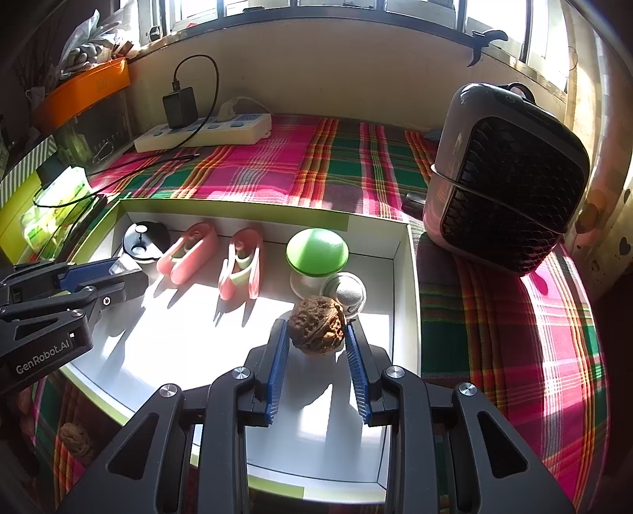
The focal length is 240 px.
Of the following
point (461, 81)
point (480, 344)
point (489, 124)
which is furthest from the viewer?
point (461, 81)

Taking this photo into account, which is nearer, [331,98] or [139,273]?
[139,273]

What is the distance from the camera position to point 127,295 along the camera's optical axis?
4.81 inches

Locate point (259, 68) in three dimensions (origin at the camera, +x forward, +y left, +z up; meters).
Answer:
(0.318, 0.097, 0.349)

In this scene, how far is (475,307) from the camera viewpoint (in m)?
0.14

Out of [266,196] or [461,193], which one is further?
[266,196]

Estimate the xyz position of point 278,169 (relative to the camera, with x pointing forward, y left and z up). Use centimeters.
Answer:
(25.0, 3.9, 10.5)

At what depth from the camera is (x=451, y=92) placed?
0.943 feet

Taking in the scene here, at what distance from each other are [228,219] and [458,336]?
176 mm

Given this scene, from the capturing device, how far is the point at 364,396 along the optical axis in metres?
0.07

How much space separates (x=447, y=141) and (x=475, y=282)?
106 millimetres

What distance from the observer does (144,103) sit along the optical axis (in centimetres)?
36.0

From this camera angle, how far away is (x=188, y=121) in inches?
12.31

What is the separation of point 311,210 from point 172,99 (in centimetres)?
34.0

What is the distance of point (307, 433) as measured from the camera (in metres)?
0.10

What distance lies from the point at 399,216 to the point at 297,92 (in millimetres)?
321

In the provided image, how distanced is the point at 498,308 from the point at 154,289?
0.840 ft

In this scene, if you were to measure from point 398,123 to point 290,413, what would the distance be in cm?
44.7

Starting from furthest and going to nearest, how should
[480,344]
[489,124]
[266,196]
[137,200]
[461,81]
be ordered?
[461,81]
[266,196]
[137,200]
[480,344]
[489,124]

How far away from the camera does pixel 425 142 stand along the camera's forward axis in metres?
0.33

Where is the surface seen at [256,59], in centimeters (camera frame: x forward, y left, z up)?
(30.5, 10.2, 36.2)

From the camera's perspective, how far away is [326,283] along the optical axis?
5.03 inches

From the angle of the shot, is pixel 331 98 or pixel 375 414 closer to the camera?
pixel 375 414
